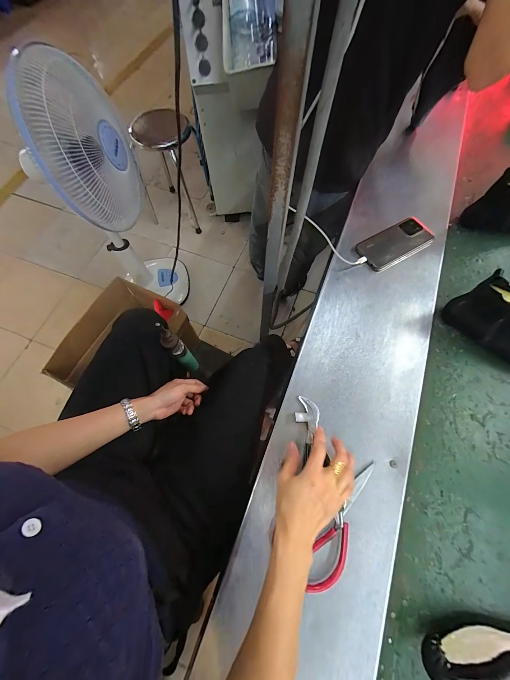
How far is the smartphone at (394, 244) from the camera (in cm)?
58.9
